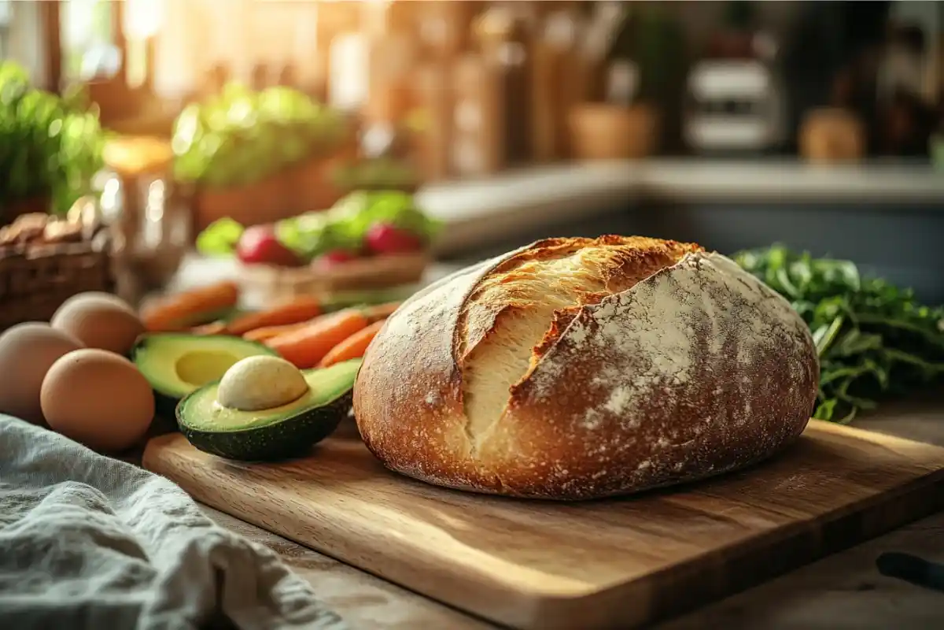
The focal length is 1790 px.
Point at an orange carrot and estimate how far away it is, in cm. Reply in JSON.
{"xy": [317, 337], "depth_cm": 108.8}
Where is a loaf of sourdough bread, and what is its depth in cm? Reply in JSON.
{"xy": [588, 372], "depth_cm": 86.6}
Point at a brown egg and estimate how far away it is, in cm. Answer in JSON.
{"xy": [97, 399], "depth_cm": 96.3}
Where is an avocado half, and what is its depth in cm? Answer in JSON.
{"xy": [273, 421], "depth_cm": 92.1}
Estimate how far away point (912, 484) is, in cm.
90.6
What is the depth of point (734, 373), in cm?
89.4
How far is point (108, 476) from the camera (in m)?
0.900
